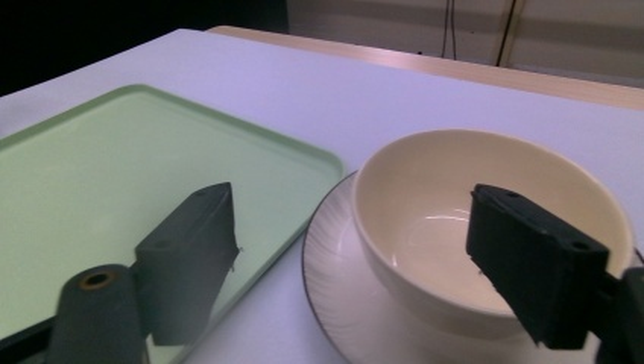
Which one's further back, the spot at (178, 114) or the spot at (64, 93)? The spot at (64, 93) is more distant.
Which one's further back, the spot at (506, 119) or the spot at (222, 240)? The spot at (506, 119) is more distant.
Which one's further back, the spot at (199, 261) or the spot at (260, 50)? The spot at (260, 50) is more distant.
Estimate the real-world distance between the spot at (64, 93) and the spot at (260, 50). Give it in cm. About 30.6 cm apart.
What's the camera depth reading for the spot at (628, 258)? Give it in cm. It's 11.5 cm away.
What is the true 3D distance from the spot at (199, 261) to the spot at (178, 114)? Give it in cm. Around 37.5 cm.
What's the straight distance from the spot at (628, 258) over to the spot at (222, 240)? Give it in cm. It comes to 13.7 cm.
